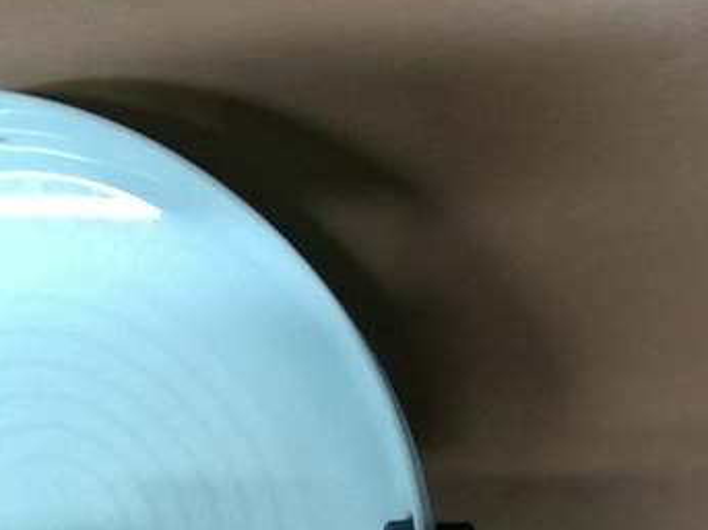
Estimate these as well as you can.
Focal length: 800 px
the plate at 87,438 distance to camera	17 cm.
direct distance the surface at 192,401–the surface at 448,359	5 cm.
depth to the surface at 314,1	15 cm.
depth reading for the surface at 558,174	14 cm.
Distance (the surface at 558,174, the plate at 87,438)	11 cm.
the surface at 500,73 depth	14 cm.
